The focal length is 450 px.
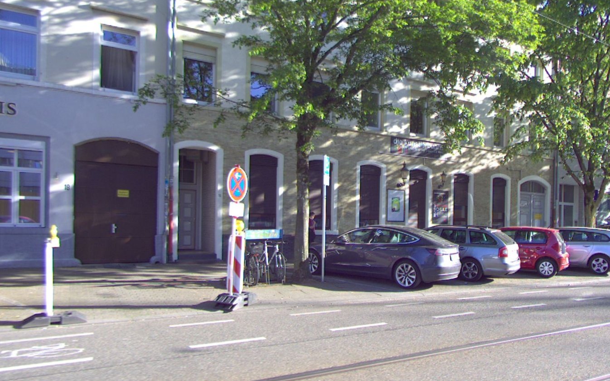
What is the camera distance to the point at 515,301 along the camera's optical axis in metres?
7.81

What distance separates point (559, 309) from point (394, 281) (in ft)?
13.1

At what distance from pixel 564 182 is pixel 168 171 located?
70.7 feet

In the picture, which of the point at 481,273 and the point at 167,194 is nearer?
the point at 481,273

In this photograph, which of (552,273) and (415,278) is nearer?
(415,278)

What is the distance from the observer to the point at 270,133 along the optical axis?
51.2 feet

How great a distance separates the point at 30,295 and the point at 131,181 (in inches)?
249

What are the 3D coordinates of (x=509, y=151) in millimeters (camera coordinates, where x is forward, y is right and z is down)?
(17525, 8283, -1506)

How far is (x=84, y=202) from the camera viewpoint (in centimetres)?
1330

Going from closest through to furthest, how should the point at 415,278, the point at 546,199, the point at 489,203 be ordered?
1. the point at 415,278
2. the point at 489,203
3. the point at 546,199

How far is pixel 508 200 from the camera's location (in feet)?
68.5

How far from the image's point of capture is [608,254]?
1399cm

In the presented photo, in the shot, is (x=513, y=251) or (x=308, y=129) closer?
(x=308, y=129)

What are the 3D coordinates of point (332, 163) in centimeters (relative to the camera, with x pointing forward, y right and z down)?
(1668, 106, -96)

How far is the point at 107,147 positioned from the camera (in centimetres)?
1355

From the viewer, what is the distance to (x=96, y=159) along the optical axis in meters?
13.5

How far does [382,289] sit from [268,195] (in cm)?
717

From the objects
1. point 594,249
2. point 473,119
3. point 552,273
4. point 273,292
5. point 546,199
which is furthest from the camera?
point 546,199

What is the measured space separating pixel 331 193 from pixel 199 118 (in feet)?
17.3

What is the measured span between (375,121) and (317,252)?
25.1ft

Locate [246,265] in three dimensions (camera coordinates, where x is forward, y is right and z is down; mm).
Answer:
(10353, -1330, 1665)

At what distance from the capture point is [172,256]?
1371 cm

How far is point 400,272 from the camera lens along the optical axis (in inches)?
414
